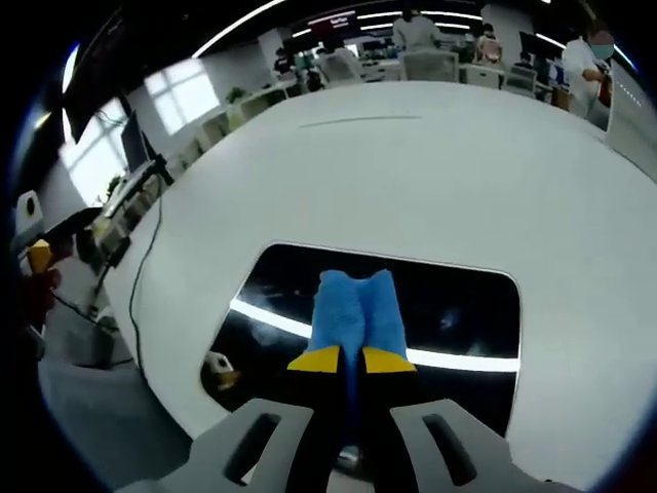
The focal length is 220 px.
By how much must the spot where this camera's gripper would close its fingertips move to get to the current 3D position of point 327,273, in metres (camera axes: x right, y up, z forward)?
(-0.019, 0.042, 0.005)

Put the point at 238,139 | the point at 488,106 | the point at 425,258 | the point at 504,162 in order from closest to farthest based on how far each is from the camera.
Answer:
the point at 425,258 → the point at 504,162 → the point at 488,106 → the point at 238,139

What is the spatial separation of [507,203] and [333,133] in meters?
0.350

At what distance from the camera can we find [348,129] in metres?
0.388

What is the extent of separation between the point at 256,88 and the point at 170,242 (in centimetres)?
603.1

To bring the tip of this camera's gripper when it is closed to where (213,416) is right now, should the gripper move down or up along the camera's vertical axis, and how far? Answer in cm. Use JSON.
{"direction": "down", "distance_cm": 7.6}

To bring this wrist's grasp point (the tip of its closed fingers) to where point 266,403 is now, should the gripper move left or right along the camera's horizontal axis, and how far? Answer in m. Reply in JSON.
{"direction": "left", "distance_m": 0.037}

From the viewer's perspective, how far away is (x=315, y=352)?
0.098 m

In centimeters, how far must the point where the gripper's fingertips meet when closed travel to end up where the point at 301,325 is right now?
4.6

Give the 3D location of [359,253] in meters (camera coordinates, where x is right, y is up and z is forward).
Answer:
(0.016, -0.001, 0.180)

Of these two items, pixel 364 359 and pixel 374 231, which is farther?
pixel 374 231

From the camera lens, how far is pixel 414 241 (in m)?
0.178

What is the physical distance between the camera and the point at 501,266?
0.463 ft

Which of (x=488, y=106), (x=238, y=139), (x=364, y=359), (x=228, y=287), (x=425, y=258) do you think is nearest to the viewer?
(x=364, y=359)

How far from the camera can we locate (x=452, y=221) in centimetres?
18.3

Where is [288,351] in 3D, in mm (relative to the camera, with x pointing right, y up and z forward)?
(-36, -71, 138)

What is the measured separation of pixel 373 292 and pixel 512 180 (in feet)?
0.796

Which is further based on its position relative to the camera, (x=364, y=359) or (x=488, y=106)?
(x=488, y=106)

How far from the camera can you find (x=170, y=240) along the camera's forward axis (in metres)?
0.297

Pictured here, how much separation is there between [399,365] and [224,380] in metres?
0.135

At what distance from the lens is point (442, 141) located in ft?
0.944

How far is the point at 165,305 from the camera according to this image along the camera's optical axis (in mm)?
200

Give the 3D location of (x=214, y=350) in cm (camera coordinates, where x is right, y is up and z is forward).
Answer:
(-10.9, -8.5, 14.9)

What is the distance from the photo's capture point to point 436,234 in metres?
0.177

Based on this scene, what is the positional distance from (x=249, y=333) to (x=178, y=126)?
5138 mm

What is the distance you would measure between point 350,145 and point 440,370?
1.119ft

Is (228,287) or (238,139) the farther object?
(238,139)
